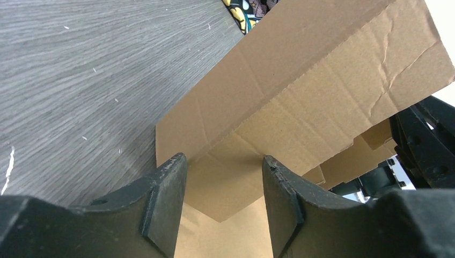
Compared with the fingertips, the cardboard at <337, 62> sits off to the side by 5.5 centimeters right.
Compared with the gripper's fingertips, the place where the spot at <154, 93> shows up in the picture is higher.
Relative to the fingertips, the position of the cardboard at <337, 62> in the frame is higher.
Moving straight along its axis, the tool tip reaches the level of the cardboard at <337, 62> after 1.4 centimeters.
